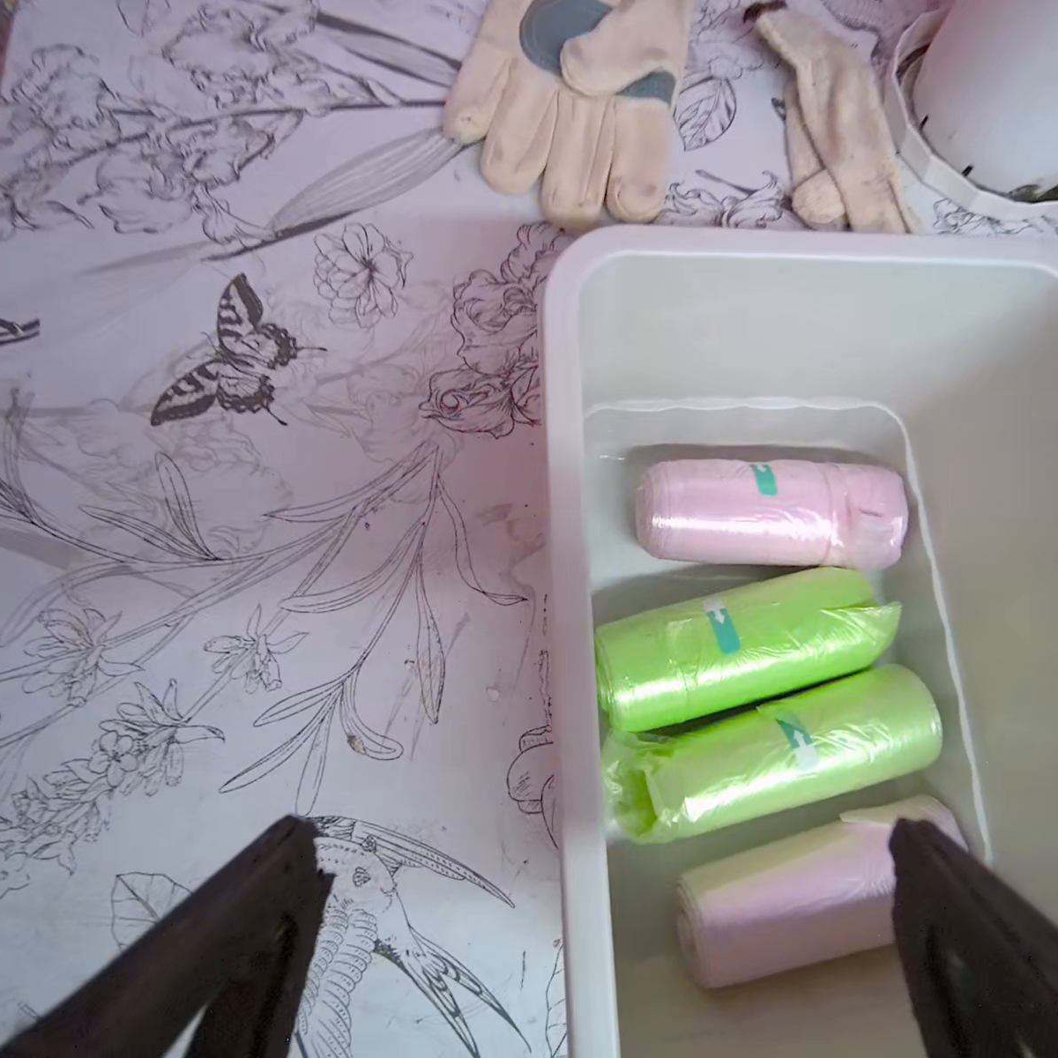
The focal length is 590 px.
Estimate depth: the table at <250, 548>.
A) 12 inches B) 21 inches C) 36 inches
A) 12 inches
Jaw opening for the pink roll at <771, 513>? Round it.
2 inches.
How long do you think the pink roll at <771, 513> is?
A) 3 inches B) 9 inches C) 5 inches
C) 5 inches
